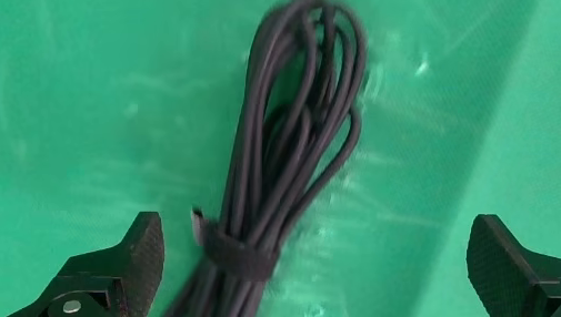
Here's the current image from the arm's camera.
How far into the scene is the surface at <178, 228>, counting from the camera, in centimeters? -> Approximately 19.5 centimeters.
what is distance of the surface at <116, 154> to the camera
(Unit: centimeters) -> About 19.2 centimeters from the camera.
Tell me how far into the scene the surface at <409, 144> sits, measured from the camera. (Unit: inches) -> Estimated at 7.3 inches.
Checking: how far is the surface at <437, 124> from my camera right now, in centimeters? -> About 18.5 centimeters from the camera.
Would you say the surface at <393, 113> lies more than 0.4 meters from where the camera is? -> No.
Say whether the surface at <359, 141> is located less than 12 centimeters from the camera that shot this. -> No.
